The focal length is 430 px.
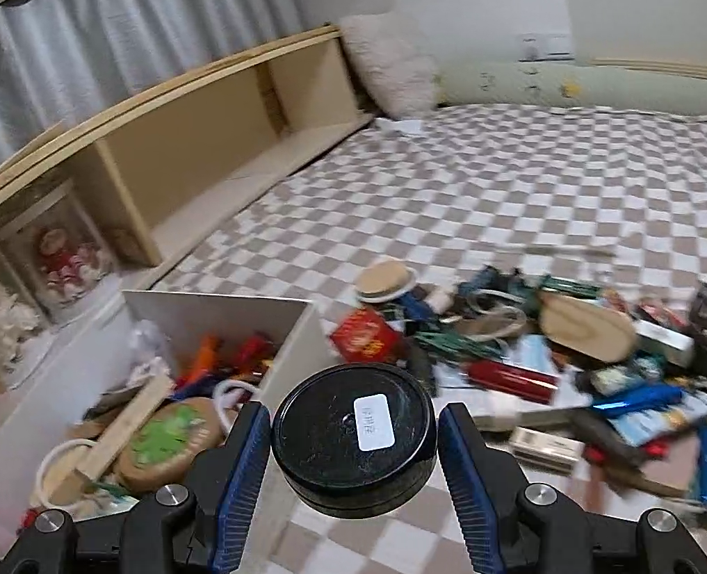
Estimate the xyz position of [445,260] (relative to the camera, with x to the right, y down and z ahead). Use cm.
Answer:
(12.3, -3.6, 56.4)

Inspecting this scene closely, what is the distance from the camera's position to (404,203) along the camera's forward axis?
0.717 m

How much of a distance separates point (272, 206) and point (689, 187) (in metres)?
0.758

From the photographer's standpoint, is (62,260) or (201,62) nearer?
(62,260)

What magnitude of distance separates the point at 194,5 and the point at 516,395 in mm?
1212

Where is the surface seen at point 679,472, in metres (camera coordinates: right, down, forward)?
(0.240, 0.133, 0.226)

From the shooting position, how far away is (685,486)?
215 millimetres

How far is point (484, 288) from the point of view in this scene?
437mm

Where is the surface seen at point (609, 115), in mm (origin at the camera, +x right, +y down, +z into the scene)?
(606, -416, 835)

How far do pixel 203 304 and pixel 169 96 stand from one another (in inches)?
18.24

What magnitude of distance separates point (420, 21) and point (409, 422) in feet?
4.468

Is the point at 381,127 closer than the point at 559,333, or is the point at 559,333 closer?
the point at 559,333

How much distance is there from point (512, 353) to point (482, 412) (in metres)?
0.068

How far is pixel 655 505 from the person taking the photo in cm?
22.5

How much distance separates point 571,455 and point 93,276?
0.742 m

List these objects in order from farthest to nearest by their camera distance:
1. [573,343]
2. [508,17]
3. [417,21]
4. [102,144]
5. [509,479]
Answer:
[417,21] > [508,17] > [102,144] > [573,343] > [509,479]

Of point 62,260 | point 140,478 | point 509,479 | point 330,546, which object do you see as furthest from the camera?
point 62,260

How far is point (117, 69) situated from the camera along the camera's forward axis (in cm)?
82.6

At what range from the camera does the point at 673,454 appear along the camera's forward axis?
240 mm

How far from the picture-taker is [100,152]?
0.568 metres

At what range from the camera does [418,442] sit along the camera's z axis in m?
0.106

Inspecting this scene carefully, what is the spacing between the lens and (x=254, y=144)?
1146 millimetres

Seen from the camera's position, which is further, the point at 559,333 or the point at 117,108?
the point at 117,108
